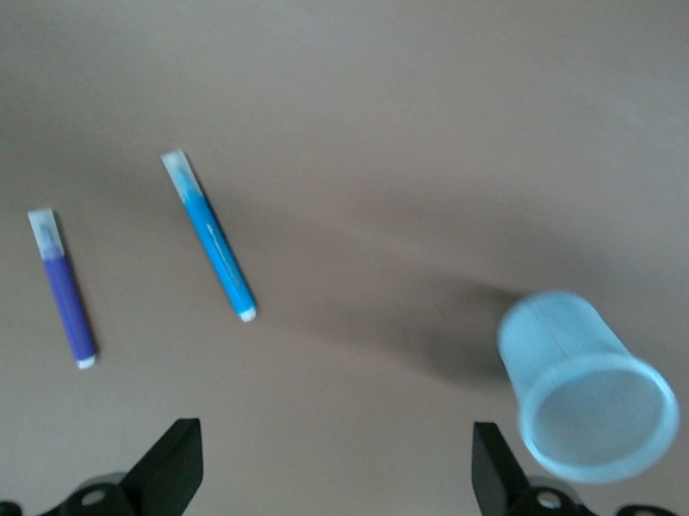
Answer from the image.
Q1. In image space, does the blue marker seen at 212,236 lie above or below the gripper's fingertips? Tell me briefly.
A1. In the picture, the blue marker seen at 212,236 is above the gripper's fingertips.

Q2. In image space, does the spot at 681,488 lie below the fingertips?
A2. Yes.

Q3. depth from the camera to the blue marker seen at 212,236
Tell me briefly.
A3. It's about 0.339 meters away.

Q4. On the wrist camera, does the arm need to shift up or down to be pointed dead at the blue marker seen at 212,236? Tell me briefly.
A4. That's a move up.

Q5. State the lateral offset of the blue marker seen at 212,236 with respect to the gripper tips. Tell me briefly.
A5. 0.105 meters left, roughly.

